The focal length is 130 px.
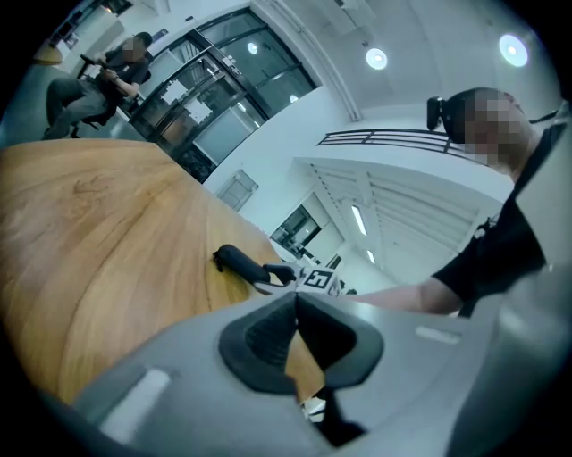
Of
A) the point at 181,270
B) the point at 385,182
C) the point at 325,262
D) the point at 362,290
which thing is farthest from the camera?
the point at 325,262

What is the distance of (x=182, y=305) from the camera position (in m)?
0.157

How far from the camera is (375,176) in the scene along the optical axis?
6.511 ft

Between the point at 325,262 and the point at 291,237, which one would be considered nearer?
the point at 291,237

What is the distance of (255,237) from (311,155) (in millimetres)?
2626

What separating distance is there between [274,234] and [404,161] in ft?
12.748

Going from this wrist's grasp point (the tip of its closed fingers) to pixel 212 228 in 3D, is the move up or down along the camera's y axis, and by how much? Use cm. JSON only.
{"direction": "up", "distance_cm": 4.9}

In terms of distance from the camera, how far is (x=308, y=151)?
2.950 m

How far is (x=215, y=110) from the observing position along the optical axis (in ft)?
7.349

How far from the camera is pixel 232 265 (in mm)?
310

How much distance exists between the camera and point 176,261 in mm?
209

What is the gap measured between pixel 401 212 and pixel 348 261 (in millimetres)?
4067

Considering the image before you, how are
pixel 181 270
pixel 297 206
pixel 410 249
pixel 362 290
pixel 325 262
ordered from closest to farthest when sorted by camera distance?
pixel 181 270 < pixel 410 249 < pixel 297 206 < pixel 362 290 < pixel 325 262

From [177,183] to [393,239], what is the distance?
3.817m

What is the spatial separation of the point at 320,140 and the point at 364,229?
2679 millimetres

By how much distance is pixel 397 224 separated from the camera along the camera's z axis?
92.97 inches

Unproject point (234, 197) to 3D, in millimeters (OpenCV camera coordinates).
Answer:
(-1311, -675, 2941)

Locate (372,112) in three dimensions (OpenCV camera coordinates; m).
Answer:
(2.221, -3.137, 2.692)

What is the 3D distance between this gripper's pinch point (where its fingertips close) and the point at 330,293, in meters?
0.161

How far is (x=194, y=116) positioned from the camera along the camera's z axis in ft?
6.889

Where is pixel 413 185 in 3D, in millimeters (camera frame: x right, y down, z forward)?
(1700, -581, 1450)

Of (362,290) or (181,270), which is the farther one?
(362,290)

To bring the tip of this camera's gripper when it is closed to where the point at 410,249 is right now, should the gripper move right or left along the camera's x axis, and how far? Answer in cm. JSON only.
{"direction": "right", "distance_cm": 270.2}

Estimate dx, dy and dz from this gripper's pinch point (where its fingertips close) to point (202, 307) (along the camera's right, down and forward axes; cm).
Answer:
(-15.9, 8.5, 7.5)

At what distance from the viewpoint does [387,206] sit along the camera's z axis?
7.450 ft

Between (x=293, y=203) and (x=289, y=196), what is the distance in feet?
0.884

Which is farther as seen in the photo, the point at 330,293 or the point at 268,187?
the point at 268,187
